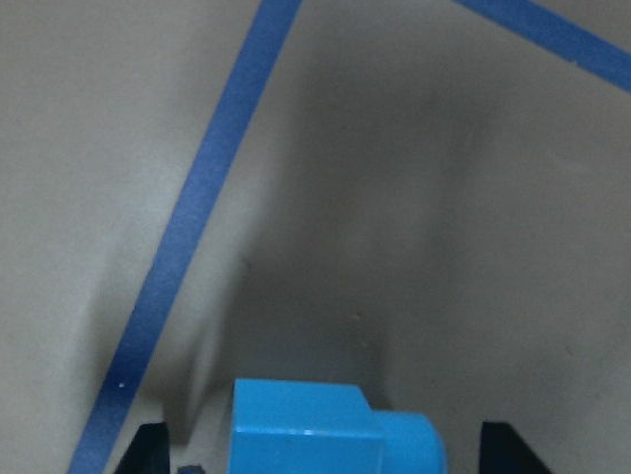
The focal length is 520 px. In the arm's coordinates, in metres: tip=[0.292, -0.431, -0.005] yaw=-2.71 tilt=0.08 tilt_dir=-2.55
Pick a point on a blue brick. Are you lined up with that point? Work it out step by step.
Blue brick: pixel (313, 450)
Where the gripper would land: (328, 432)
Gap right in the image ≈ -0.008 m
Gap up in the image ≈ 0.010 m (as if seen from straight overhead; perspective puts the point's pixel below the landing spot)
Image right, in the arm's axes = (cos(yaw), sin(yaw)) = (cos(-2.71), sin(-2.71)) = (-0.908, -0.418)
Image up, in the arm's axes = (-sin(yaw), cos(yaw)) = (0.418, -0.908)
Move = gap right × image right + gap up × image up = -0.008 × (-0.908, -0.418) + 0.010 × (0.418, -0.908) = (0.011, -0.006) m
Target = tip + move = (0.292, -0.431) + (0.011, -0.006) = (0.303, -0.437) m
Length of the move = √(0.011² + (-0.006)²) = 0.013 m
Lined up (within 0.02 m)? 0.013 < 0.02, so yes
